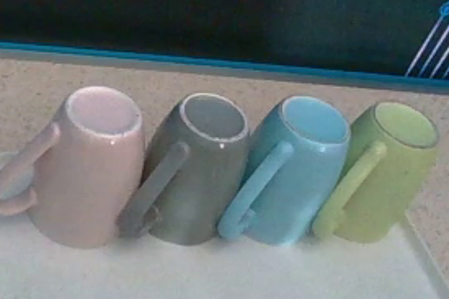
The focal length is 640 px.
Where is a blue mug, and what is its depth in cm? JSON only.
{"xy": [301, 141], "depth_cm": 46.1}
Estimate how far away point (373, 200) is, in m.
0.514
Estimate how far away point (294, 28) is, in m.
0.705
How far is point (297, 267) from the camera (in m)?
0.513
